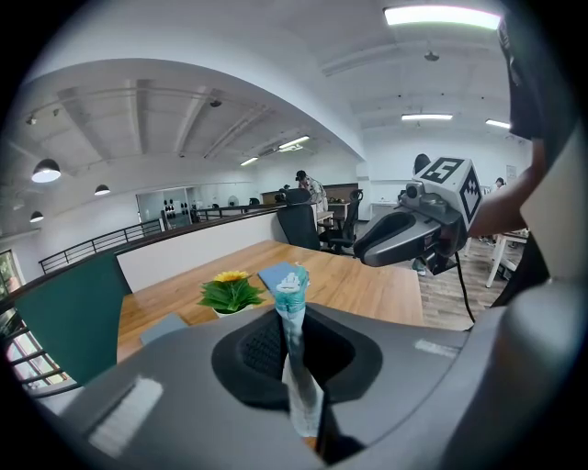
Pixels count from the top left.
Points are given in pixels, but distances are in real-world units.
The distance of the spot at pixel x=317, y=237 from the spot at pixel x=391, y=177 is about 11.6 ft.
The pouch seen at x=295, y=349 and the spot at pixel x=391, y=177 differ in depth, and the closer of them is the pouch seen at x=295, y=349.
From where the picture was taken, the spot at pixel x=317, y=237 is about 4.6 ft away.
